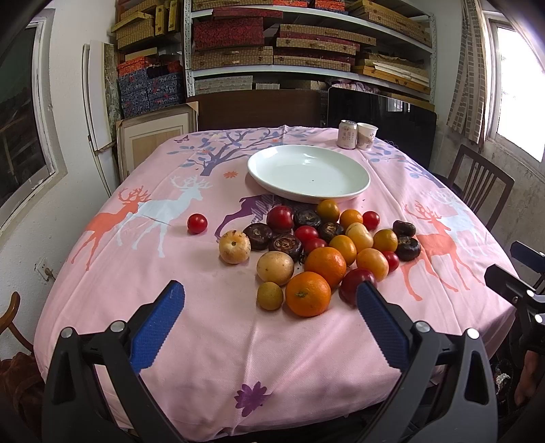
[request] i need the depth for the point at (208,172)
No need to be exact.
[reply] 47 cm.
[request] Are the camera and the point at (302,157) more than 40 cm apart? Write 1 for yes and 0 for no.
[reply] 1
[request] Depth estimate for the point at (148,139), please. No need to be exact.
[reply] 119 cm.
